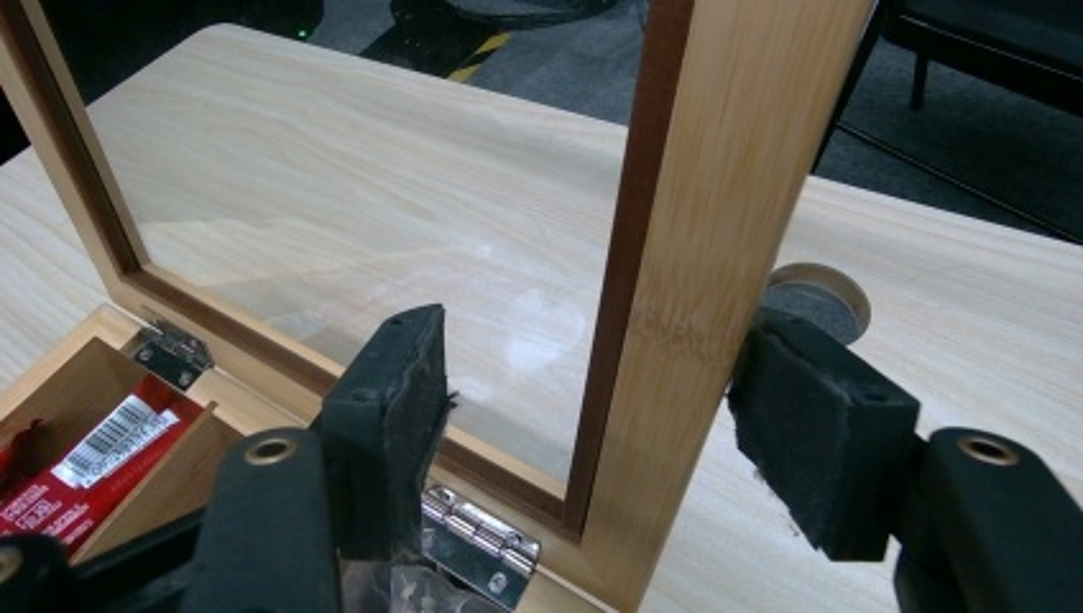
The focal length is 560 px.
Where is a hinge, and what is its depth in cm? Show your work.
Pixel: (478, 547)
Edges: (454, 575), (490, 516)
Size in the image = √((490 - 454)² + (575 - 516)²) = 69 px
True size ≈ 1.8 cm
Depth = focal length · true size / size in the image = 560 · 1.8 / 69 = 14.6 cm
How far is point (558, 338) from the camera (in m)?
0.272
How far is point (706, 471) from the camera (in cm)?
22.9
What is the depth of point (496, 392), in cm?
26.0
